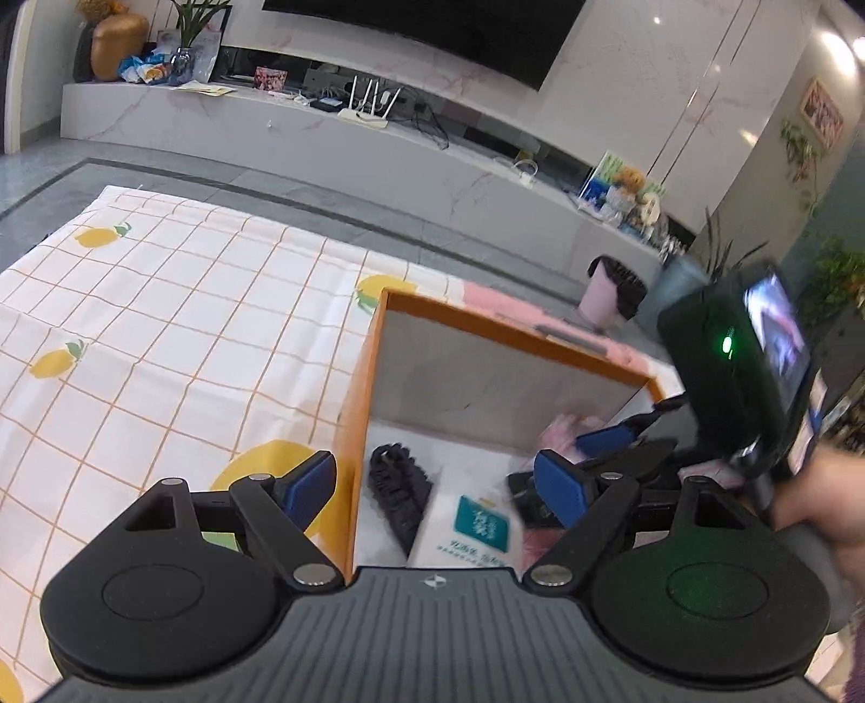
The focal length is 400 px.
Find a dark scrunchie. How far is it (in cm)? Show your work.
Pixel: (401, 490)
Opposite edges: (380, 509), (432, 481)
Size in the image = √((432 - 380)² + (509 - 481)²) = 59 px
Real size ≈ 3.7 cm
Distance from the camera = focal length × real size / size in the image = 400 × 3.7 / 59 = 25.1 cm
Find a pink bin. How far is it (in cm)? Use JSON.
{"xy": [603, 294], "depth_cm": 136.8}
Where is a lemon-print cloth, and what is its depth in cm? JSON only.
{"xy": [163, 324], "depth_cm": 26.7}
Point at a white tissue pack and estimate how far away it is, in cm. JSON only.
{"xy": [477, 528], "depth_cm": 21.6}
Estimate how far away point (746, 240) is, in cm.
168.7
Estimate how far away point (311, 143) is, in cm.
131.3
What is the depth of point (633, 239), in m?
1.574
